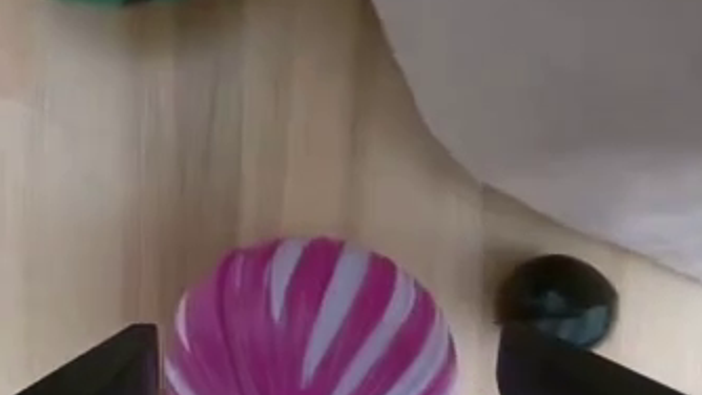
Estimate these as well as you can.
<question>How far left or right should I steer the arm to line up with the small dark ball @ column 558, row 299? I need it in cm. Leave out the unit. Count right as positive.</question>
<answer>+4.9</answer>
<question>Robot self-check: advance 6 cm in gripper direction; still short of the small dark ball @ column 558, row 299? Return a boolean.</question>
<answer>false</answer>
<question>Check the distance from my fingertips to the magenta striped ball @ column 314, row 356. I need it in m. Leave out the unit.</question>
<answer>0.007</answer>
